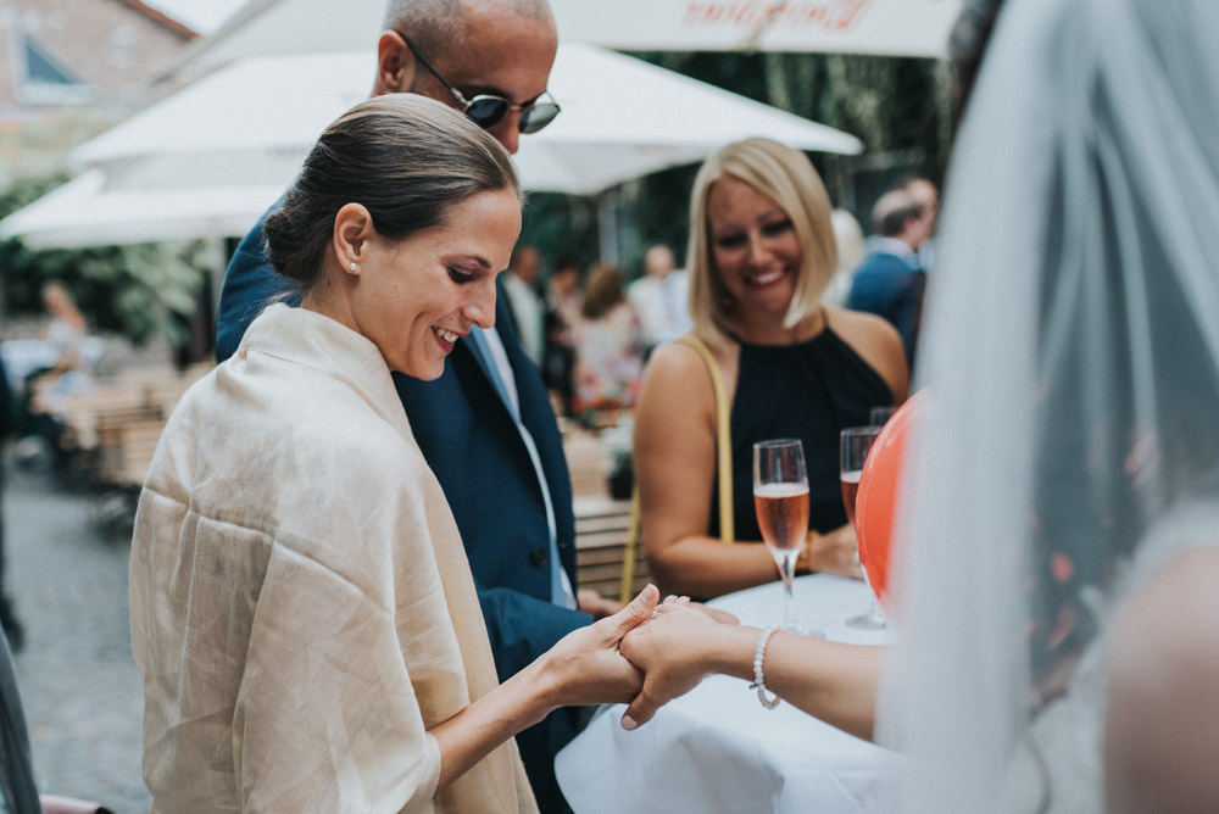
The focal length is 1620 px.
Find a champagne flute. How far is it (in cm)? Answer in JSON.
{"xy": [850, 490], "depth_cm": 164.2}
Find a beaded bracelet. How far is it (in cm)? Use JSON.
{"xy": [758, 669], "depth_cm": 132.6}
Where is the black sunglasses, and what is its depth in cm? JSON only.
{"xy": [493, 104], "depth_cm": 162.4}
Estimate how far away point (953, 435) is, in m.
1.082
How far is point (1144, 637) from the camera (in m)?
1.008
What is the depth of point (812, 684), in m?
1.297
